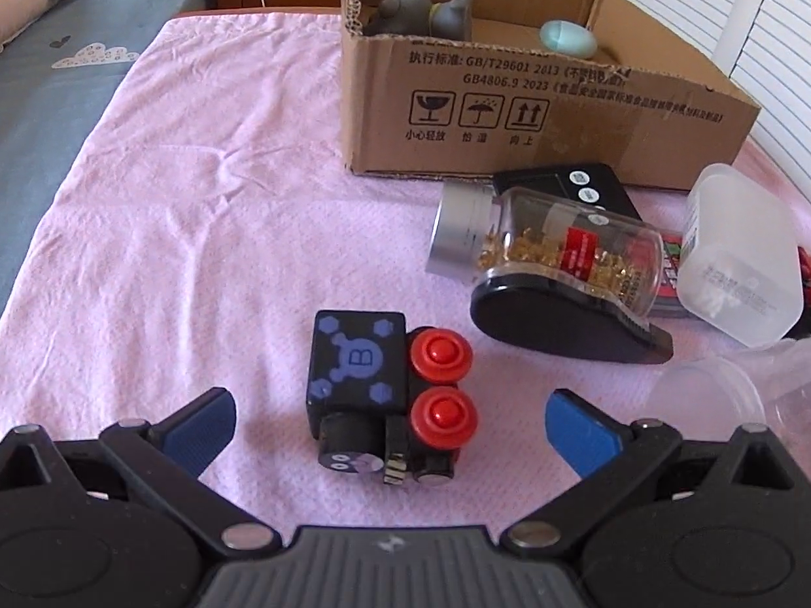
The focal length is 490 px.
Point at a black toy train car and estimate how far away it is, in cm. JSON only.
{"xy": [387, 406], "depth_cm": 13.7}
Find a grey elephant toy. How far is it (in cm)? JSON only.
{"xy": [409, 14], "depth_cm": 29.0}
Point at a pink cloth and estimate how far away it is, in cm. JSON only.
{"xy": [208, 218], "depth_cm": 21.4}
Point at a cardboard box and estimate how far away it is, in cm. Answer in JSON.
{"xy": [427, 108], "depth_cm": 21.5}
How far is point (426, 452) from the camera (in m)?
0.136
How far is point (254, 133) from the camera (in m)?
0.259
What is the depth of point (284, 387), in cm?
16.5
